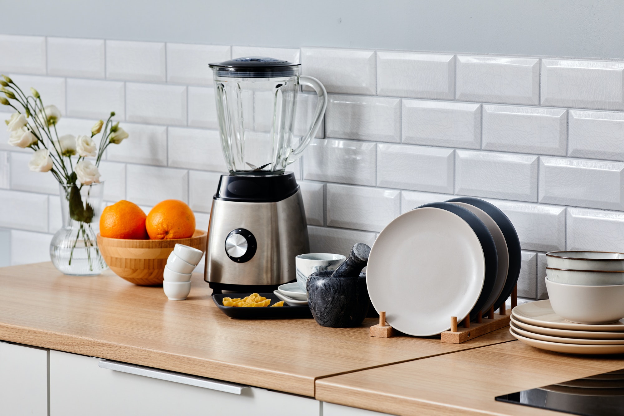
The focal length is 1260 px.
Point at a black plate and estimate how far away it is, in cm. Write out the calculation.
Pixel: (484, 245)
Edges: (456, 205), (490, 293)
Size in pixels = √((490 − 456)² + (293 − 205)²) = 94 px
Actual size ≈ 14.7 cm
Depth = focal length × actual size ÷ size in pixels = 1260 × 14.7 ÷ 94 = 197.0 cm
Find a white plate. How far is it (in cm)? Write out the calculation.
Pixel: (425, 271)
Edges: (403, 332), (446, 211)
Size in pixels = √((446 − 403)² + (332 − 211)²) = 128 px
Actual size ≈ 20.2 cm
Depth = focal length × actual size ÷ size in pixels = 1260 × 20.2 ÷ 128 = 198.8 cm
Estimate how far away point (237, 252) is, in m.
2.197
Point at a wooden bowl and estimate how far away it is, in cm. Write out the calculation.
Pixel: (143, 256)
Edges: (104, 261), (204, 247)
Size in pixels = √((204 − 104)² + (261 − 247)²) = 101 px
Actual size ≈ 18.5 cm
Depth = focal length × actual size ÷ size in pixels = 1260 × 18.5 ÷ 101 = 230.8 cm
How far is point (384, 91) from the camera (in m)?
2.230
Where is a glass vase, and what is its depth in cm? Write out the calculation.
Pixel: (78, 231)
Edges: (75, 275), (82, 185)
Size in pixels = √((82 − 75)² + (275 − 185)²) = 90 px
Actual size ≈ 17.5 cm
Depth = focal length × actual size ÷ size in pixels = 1260 × 17.5 ÷ 90 = 245.0 cm
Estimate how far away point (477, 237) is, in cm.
193.7
